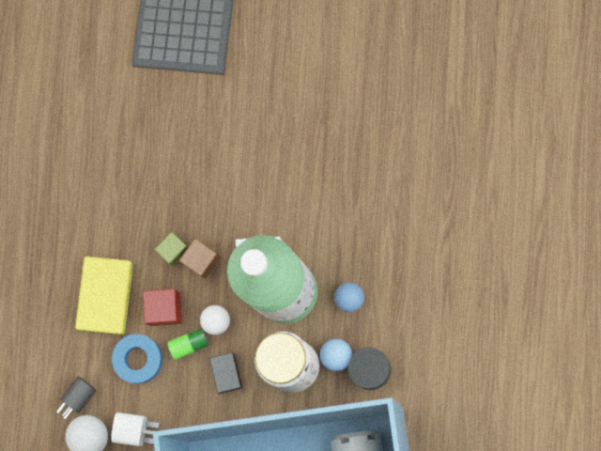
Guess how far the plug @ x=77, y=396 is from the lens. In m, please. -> 2.56 m
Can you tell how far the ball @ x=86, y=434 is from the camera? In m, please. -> 2.53 m
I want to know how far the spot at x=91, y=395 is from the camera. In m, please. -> 2.57 m
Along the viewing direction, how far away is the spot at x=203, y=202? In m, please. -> 2.61 m
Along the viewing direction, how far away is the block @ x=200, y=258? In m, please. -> 2.56 m
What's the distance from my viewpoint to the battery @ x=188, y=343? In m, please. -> 2.56 m
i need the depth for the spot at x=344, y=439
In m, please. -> 2.47 m
